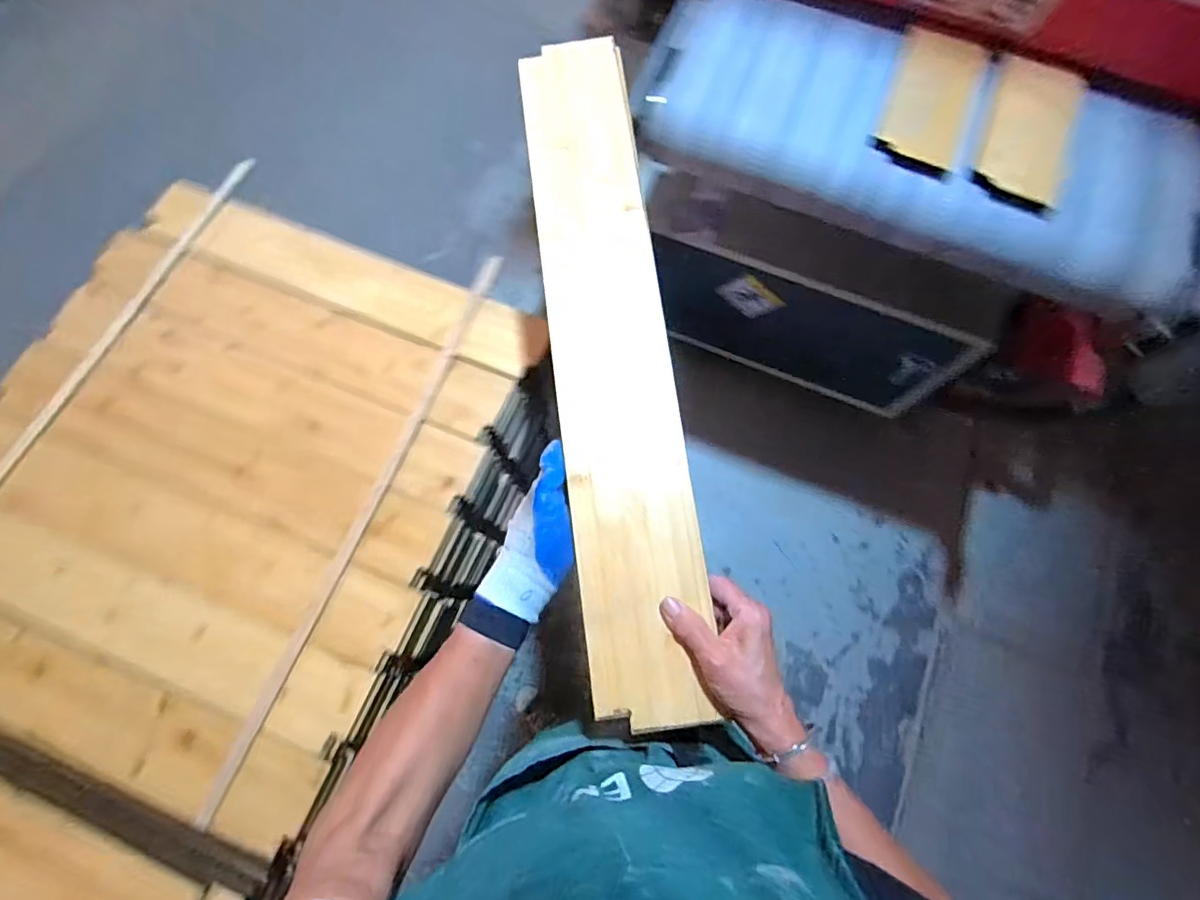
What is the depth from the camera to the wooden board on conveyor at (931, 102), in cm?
77.4
